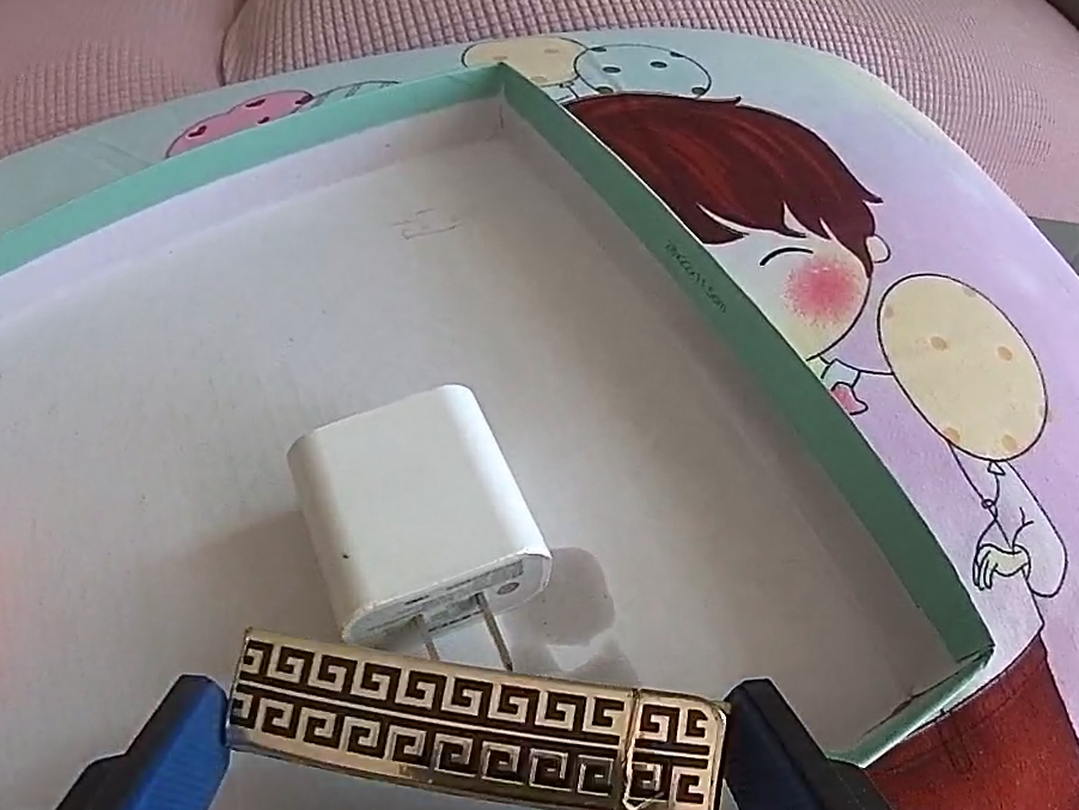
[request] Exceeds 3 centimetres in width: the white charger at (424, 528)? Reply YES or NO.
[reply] YES.
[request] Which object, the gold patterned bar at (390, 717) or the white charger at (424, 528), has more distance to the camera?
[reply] The white charger.
